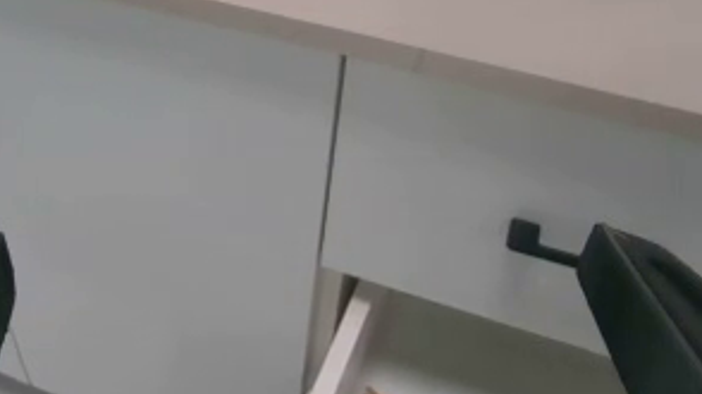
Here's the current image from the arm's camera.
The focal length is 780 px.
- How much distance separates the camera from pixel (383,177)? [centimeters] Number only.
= 55.1
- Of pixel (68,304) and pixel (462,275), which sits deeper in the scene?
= pixel (68,304)
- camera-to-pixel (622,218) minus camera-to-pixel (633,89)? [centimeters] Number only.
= 7.3
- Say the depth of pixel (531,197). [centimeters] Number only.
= 52.9
